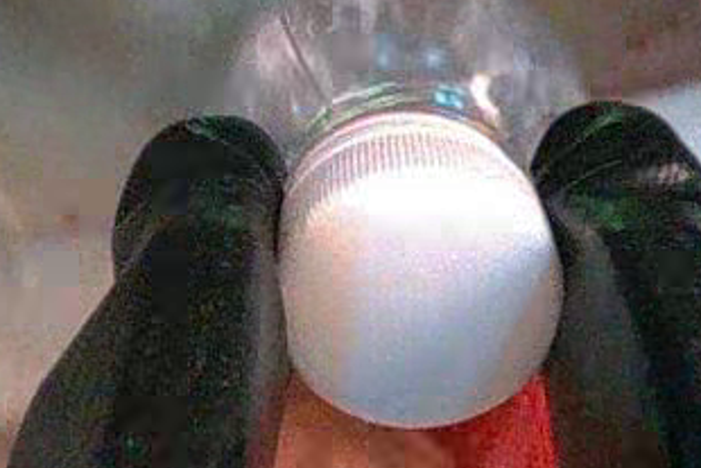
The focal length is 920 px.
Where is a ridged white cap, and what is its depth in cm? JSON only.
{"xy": [419, 261], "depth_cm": 8.2}
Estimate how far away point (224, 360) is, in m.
0.064
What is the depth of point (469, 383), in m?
0.085
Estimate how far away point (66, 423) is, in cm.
6.1
